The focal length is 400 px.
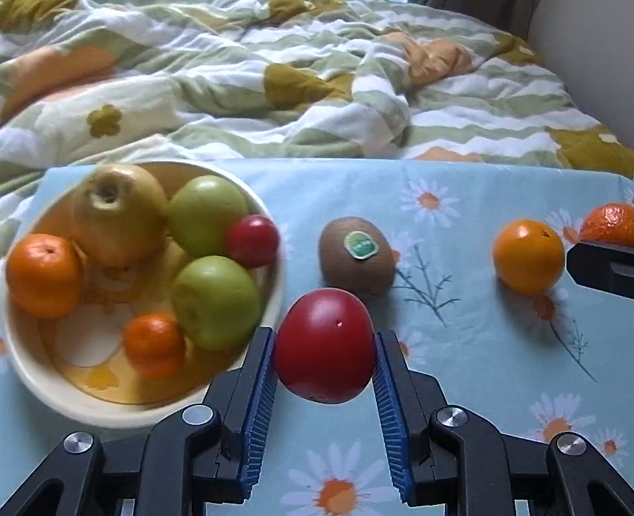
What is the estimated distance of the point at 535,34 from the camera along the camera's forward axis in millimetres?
1089

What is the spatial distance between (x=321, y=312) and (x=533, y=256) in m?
0.20

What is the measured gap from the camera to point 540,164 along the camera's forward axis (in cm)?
57.2

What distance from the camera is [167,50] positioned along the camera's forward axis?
74.0cm

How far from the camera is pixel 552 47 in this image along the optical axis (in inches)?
40.00

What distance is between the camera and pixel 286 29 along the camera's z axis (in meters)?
0.91

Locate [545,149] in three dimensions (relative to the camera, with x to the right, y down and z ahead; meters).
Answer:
(0.394, -0.182, 0.593)

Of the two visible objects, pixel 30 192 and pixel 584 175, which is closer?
pixel 584 175

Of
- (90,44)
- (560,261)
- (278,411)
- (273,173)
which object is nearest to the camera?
(278,411)

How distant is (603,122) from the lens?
87.3 centimetres

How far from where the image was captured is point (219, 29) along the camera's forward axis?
2.756 ft

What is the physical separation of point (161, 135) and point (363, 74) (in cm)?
37.6

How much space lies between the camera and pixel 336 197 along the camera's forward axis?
32.5cm

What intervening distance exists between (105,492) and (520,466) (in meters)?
0.08

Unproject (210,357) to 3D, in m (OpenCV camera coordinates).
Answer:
(-0.064, 0.060, 0.229)

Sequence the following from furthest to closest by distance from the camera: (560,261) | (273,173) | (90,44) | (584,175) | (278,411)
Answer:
(90,44) > (584,175) > (273,173) > (560,261) > (278,411)

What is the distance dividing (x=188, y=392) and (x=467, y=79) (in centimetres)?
87.3

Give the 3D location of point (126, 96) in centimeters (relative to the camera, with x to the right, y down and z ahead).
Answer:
(-34.0, -28.1, 61.5)

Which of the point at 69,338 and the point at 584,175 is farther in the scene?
the point at 584,175

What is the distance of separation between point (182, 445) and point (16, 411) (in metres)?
0.23

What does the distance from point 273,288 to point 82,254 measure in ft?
0.51

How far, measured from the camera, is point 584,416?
8.84 inches
